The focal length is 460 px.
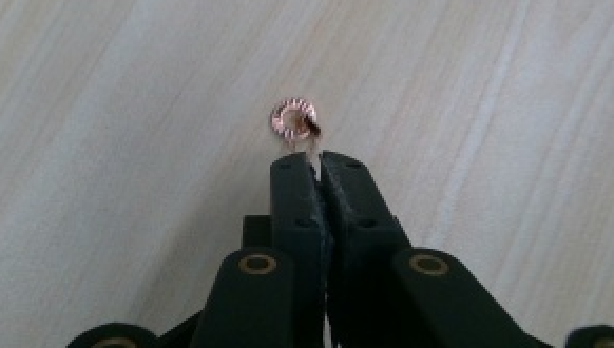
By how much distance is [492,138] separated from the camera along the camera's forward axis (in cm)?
13.8

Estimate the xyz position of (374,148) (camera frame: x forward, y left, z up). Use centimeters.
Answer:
(13.3, -1.9, 0.7)

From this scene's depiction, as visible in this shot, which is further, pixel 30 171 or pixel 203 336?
pixel 30 171

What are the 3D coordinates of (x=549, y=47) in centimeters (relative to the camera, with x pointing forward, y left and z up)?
(14.4, -7.4, 3.9)

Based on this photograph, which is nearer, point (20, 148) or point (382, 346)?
point (382, 346)

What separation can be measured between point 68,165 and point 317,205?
76 mm

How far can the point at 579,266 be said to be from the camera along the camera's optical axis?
13.6cm

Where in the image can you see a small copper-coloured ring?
[292,117]

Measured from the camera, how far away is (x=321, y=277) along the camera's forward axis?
81mm

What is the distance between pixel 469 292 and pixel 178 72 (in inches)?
3.82

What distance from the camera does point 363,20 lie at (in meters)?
0.14

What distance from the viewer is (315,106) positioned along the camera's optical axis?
0.13 m

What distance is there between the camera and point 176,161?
0.12 metres

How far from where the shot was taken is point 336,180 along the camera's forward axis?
0.312ft

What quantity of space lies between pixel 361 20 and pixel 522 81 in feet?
0.17

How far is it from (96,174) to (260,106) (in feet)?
0.16

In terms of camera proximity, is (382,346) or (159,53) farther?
(159,53)

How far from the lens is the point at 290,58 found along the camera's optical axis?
0.437 ft
